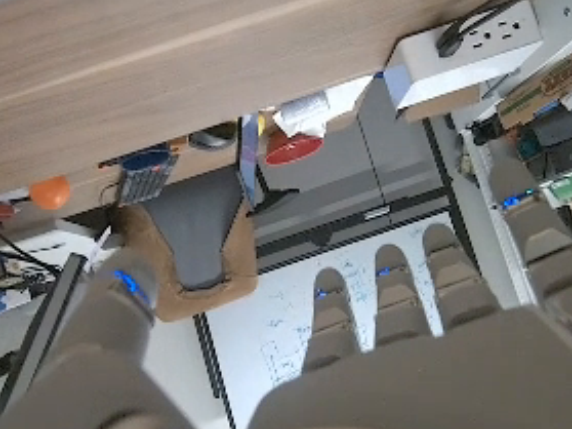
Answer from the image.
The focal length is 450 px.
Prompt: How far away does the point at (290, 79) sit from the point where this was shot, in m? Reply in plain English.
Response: The point at (290, 79) sits about 0.46 m away.

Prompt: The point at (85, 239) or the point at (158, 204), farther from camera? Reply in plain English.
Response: The point at (158, 204) sits farther back.

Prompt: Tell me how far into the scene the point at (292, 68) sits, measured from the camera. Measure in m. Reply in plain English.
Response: Maybe 0.44 m.

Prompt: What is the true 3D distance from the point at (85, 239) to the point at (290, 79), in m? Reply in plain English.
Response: 1.19 m or so.

